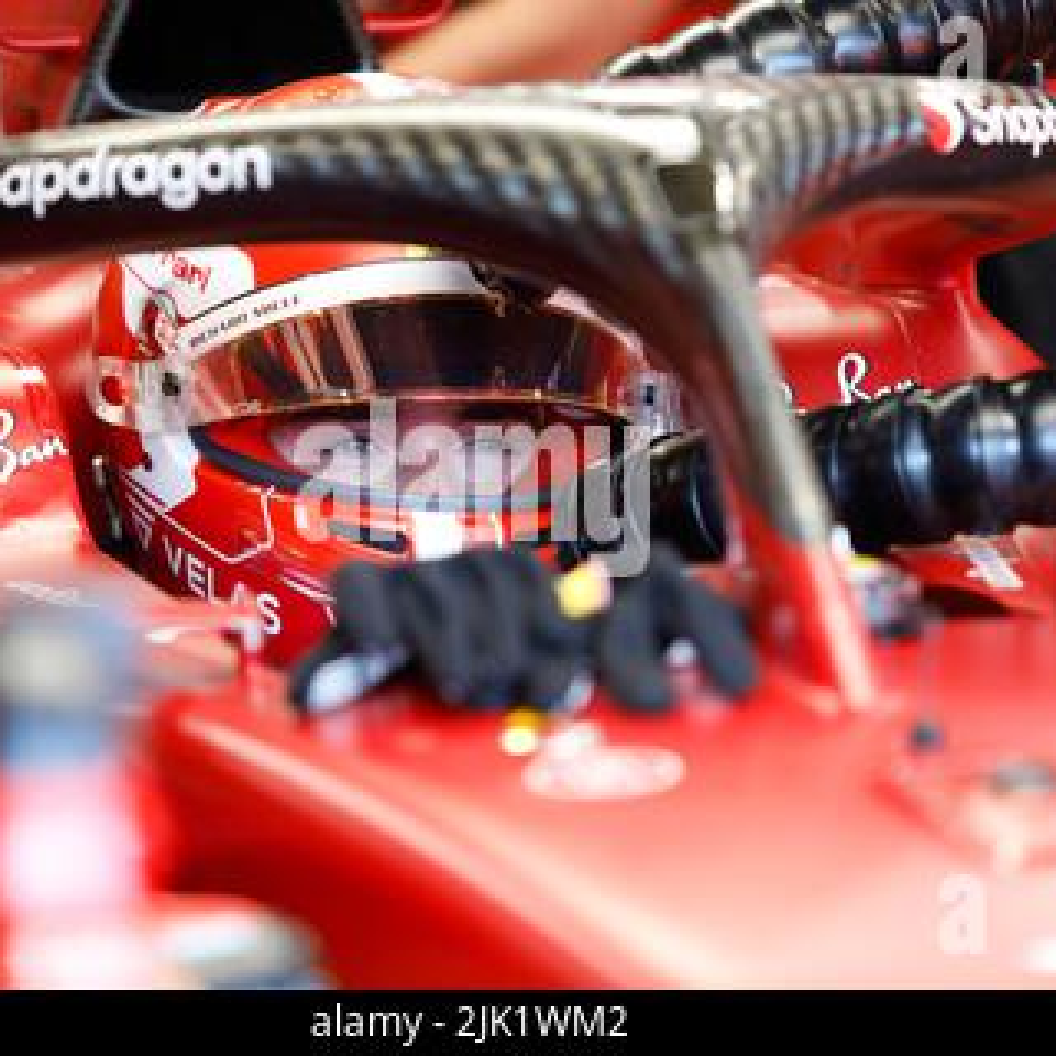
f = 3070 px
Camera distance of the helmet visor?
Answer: 1.42 meters
